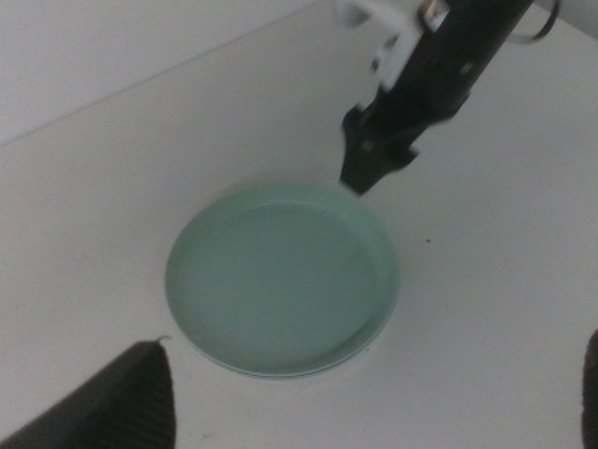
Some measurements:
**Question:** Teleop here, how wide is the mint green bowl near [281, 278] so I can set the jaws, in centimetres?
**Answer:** It measures about 18.7 centimetres.

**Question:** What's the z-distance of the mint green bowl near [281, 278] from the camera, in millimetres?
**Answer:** Depth: 556 millimetres.

